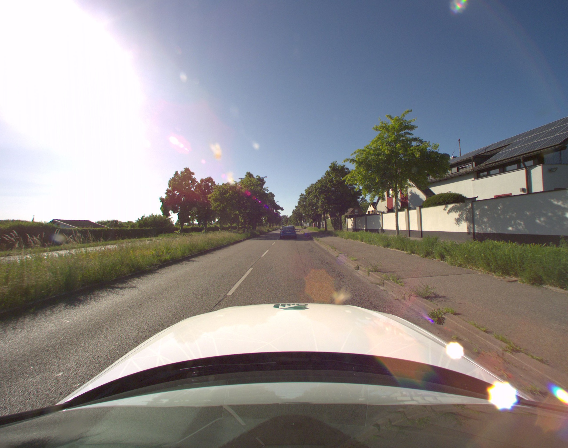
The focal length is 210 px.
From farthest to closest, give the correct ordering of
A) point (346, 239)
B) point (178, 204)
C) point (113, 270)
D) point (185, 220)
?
point (185, 220) → point (178, 204) → point (346, 239) → point (113, 270)

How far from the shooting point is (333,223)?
41.9 metres

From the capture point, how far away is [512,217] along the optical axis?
8.45 metres

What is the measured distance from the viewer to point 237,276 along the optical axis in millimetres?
6656

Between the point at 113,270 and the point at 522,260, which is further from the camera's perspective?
the point at 113,270

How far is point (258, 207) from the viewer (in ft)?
128

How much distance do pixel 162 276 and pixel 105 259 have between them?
7.80ft

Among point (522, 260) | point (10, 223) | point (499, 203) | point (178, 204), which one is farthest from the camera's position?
point (178, 204)

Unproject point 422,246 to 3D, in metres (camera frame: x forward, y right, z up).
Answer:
(7.96, 5.03, -0.89)

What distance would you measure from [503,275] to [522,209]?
5.34 metres

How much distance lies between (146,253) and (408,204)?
2351 cm

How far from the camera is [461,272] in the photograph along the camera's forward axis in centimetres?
555

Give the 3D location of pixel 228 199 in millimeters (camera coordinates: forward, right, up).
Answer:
(29411, -8215, 3193)

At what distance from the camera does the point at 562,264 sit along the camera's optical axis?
3.91m

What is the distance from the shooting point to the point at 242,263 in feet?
29.6

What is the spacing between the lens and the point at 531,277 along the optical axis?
14.2ft

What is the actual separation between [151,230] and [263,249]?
39.6 metres

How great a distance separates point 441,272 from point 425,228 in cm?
962

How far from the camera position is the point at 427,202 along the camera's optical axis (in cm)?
1465

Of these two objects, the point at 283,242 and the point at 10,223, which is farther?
the point at 10,223

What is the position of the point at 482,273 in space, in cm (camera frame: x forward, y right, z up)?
(527, 483, -125)

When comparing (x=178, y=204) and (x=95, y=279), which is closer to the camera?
(x=95, y=279)

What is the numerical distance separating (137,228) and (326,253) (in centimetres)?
4286
